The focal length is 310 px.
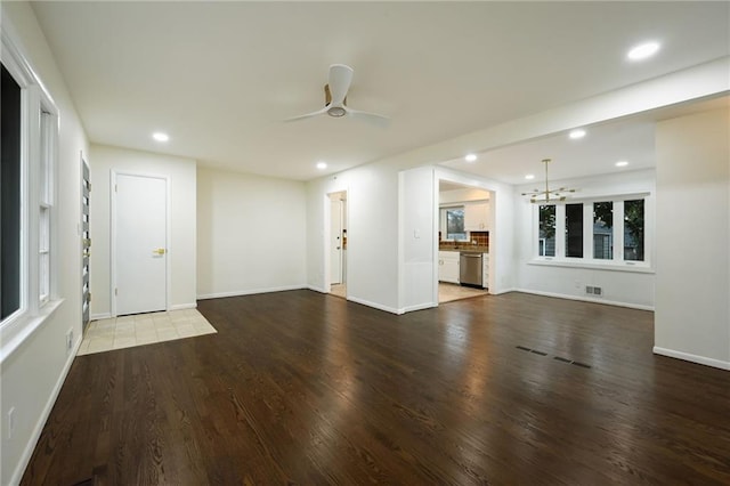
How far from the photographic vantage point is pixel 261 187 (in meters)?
6.67

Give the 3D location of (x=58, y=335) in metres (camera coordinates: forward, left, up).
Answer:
(2.49, 2.43, -0.74)

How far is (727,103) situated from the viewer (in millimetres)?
2854

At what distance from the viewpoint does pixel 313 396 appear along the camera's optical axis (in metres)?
2.42

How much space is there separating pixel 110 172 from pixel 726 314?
742cm

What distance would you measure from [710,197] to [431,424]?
11.1ft

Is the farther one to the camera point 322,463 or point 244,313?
point 244,313

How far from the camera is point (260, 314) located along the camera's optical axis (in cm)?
491

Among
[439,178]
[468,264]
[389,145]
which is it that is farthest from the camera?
[468,264]

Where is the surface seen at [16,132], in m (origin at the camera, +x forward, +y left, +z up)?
(1.80, 1.99, 0.63)

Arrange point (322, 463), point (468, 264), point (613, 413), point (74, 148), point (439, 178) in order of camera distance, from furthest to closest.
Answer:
point (468, 264) > point (439, 178) > point (74, 148) > point (613, 413) > point (322, 463)

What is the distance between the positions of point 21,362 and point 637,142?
610cm

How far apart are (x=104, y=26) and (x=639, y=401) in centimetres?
452

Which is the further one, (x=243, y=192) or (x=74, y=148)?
(x=243, y=192)

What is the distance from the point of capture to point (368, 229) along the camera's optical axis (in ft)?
18.1

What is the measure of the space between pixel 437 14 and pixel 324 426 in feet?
8.57

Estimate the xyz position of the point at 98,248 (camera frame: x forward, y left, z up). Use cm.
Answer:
(447, 379, -7)

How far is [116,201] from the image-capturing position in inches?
182

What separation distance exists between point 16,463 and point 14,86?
2027 mm

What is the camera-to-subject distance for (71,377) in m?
2.71

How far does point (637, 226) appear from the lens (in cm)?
577

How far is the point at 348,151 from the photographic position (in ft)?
15.4
